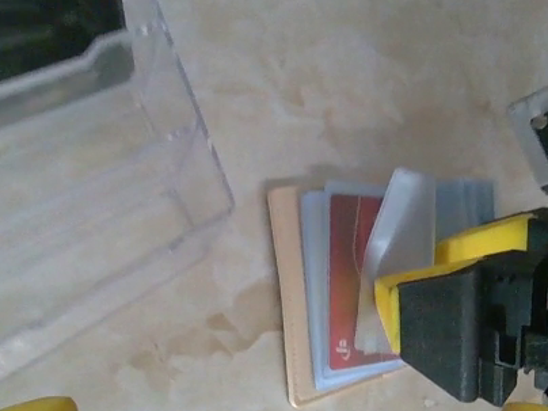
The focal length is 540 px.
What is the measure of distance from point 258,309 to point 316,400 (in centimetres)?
5.6

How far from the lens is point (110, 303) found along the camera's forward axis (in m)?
0.210

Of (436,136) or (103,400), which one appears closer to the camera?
(103,400)

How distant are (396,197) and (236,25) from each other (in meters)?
0.116

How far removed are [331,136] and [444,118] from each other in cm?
9.1

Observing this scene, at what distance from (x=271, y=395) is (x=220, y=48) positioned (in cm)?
16.3

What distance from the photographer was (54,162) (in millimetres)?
205

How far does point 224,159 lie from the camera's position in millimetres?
245

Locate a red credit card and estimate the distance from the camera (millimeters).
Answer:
(350, 296), 263 millimeters

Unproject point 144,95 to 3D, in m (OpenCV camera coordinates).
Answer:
(-0.054, -0.046, 0.228)

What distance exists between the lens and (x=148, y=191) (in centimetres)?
22.3

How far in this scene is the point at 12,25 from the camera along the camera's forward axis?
5.95 inches

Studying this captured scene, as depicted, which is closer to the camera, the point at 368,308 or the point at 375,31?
the point at 368,308

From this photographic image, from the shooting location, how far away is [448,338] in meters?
0.217

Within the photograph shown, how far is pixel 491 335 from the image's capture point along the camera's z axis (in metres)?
0.209

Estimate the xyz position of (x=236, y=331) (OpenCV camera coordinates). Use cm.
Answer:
(-1.7, 5.7, 23.8)

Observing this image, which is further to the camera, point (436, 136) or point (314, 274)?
point (436, 136)

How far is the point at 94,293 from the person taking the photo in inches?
8.16

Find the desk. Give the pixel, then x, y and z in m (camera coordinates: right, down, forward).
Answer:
[266, 38], at (-0.004, -0.081, 0.265)
